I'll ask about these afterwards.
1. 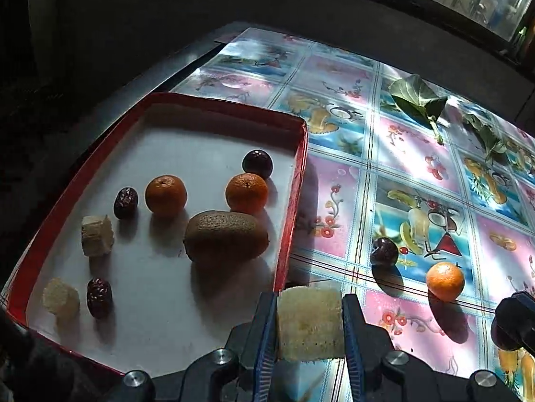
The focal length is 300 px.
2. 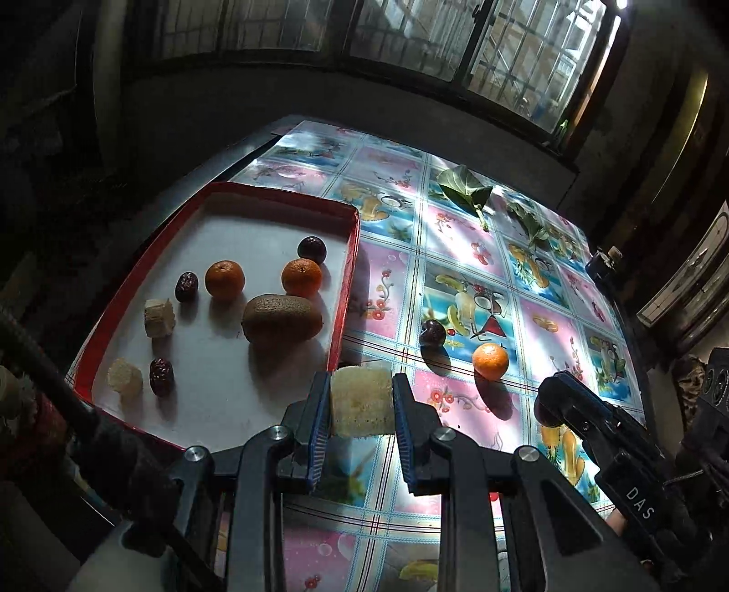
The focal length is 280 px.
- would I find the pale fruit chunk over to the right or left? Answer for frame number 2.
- left
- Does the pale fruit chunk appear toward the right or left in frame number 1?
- left
